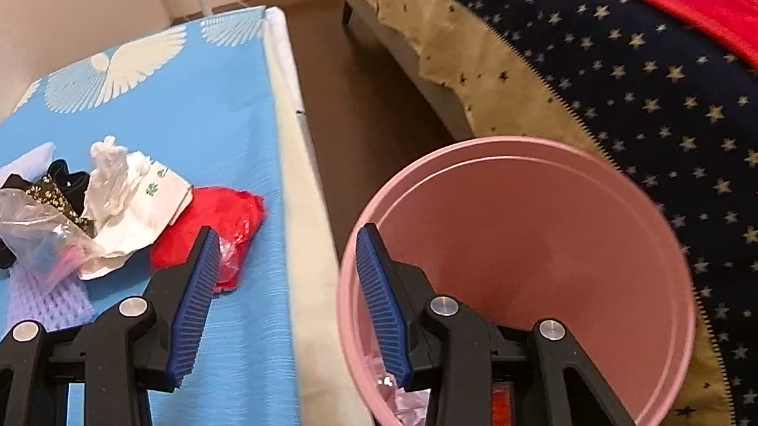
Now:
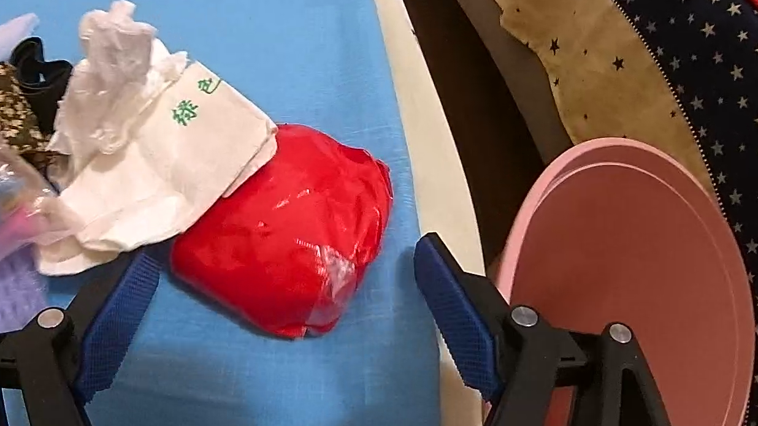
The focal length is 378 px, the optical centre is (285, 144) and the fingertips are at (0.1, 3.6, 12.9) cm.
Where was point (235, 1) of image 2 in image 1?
[185, 116]
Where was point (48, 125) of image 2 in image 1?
[79, 207]
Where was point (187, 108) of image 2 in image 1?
[152, 187]
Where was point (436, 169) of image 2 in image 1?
[302, 195]
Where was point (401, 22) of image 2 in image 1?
[291, 107]
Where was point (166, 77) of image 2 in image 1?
[140, 172]
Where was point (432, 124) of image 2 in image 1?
[301, 170]
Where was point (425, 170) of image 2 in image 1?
[293, 197]
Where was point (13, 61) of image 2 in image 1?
[50, 175]
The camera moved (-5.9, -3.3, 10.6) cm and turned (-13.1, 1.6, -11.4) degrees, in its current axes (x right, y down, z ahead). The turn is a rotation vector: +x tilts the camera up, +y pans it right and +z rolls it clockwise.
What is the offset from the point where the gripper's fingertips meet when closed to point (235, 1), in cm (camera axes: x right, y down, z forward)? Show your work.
Match in image 1: (185, 116)
Lens distortion: small
Corrected for the turn = (185, 116) rotated by (13.1, -1.6, 11.4) degrees = (185, 4)
Disparity in x = 185 - 235 = -50 px
Pixels from centre = 185 - 285 = -100 px
Depth = (focal length · move right - pixels from centre · move ahead) / disparity = (378 · (-5.9) - (-100) · 10.6) / (-50) = (-2230.2 - (-1060)) / (-50) = -1170.2 / (-50) = 23.4 cm
Right of the camera ≈ -3.3 cm
Down from the camera ≈ -9.4 cm
From the fingertips = (right, down, depth) - fingertips = (-3.3, -9.4, 23.4) - (0.1, 3.6, 12.9) = (-3.4, -13.0, 10.5) cm
If I closed now, would that point be between the fingertips? no
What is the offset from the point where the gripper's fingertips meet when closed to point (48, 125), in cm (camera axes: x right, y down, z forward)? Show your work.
Match in image 1: (79, 207)
Lens distortion: too large to triangulate
Estimated depth ≈ 14.5 cm
Right of the camera ≈ -10.6 cm
Down from the camera ≈ -0.8 cm
From the fingertips = (right, down, depth) - fingertips = (-10.6, -0.8, 14.5) - (0.1, 3.6, 12.9) = (-10.7, -4.4, 1.6) cm
If I closed now, would that point be between the fingertips? no
